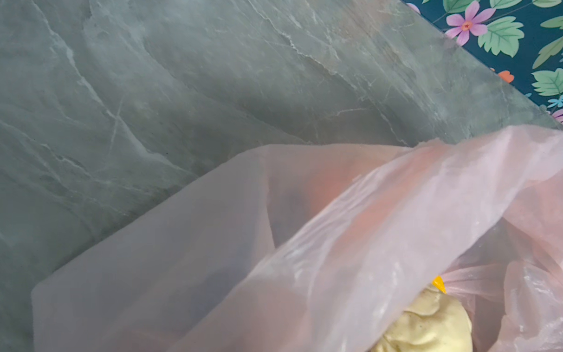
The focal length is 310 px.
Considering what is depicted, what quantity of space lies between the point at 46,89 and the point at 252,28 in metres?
0.151

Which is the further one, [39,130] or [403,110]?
[403,110]

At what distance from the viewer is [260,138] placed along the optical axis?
22.8 cm

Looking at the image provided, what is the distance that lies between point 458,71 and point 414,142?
161mm

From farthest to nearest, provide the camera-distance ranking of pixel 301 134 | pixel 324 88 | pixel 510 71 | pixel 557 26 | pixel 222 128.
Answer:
pixel 510 71
pixel 557 26
pixel 324 88
pixel 301 134
pixel 222 128

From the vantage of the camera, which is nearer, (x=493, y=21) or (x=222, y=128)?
(x=222, y=128)

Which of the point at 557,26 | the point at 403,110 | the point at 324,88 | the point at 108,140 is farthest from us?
the point at 557,26

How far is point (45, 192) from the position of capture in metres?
0.153

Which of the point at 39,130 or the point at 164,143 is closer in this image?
the point at 39,130

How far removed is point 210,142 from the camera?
207 mm

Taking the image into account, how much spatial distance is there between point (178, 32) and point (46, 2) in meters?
0.074

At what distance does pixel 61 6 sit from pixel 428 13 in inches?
16.87

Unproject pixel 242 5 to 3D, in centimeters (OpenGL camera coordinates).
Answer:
(-3.2, 12.5, -26.3)

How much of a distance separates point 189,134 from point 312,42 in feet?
0.493

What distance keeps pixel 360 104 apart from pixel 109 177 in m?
0.218

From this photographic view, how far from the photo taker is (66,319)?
137 mm

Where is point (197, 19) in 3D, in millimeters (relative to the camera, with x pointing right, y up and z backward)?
(-61, 103, -236)

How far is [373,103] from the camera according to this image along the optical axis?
0.308 metres

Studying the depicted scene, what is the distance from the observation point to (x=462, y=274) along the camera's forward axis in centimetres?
24.2

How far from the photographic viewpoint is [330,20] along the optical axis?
315 millimetres

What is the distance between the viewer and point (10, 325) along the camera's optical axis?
0.129m

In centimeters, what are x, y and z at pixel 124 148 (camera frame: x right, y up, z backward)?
(-9.0, 1.4, -17.9)

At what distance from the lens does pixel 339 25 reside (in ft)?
1.049
